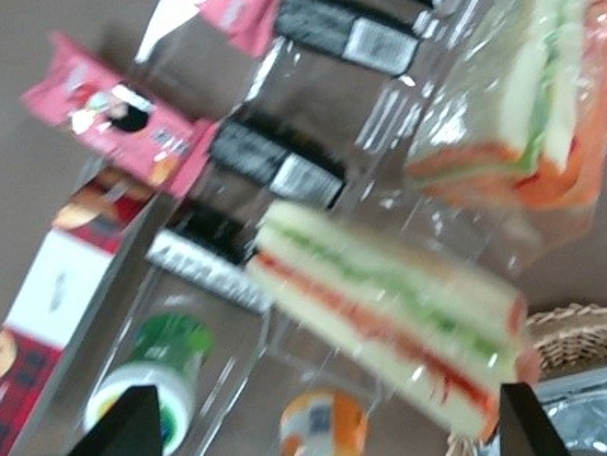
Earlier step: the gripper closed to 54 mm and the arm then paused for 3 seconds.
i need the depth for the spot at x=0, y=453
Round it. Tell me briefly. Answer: Looks like 42 cm.
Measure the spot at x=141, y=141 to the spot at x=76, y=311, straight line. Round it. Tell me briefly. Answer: It's about 11 cm.
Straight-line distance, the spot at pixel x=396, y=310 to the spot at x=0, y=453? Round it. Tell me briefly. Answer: I'd say 32 cm.
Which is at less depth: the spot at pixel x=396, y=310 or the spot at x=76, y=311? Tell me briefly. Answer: The spot at pixel x=396, y=310 is in front.
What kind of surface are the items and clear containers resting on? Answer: A plain brownish-grey surface
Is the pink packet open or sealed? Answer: It looks sealed.
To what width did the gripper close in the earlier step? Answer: 54 mm
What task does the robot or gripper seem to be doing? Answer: It seems to be picking up or placing a sandwich among other packaged items.
